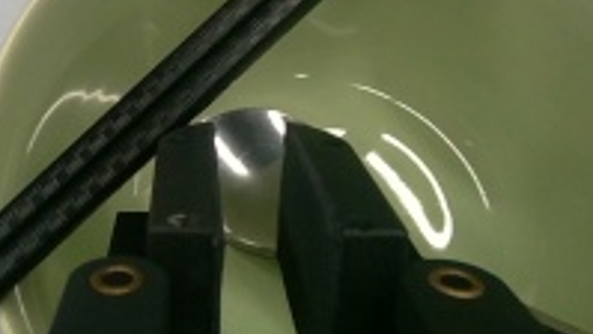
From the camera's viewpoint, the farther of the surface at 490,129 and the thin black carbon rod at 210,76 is the surface at 490,129.
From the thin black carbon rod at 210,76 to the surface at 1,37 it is 0.127 m.
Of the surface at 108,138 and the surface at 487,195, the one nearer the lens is the surface at 108,138.
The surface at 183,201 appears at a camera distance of 0.079 m.
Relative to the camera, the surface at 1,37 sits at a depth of 0.191 m.
